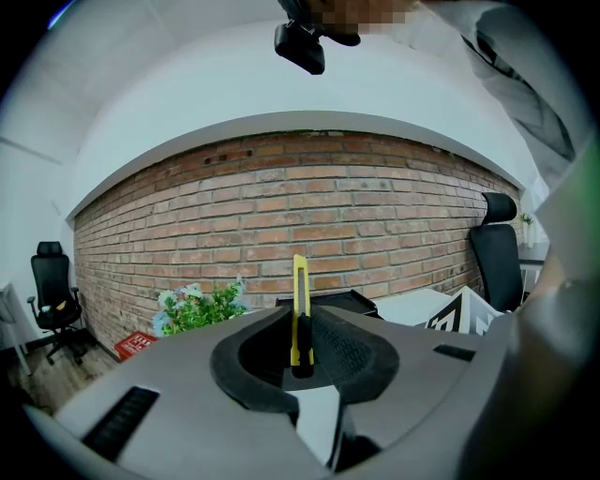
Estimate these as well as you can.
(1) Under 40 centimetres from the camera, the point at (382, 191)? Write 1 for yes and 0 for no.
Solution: 0
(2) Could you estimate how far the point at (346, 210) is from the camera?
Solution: 51.0 centimetres
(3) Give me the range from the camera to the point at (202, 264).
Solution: 49.8 centimetres
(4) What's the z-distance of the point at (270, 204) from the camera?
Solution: 50.8 centimetres
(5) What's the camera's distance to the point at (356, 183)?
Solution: 51.6 centimetres
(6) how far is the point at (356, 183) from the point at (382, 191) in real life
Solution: 12.0 centimetres
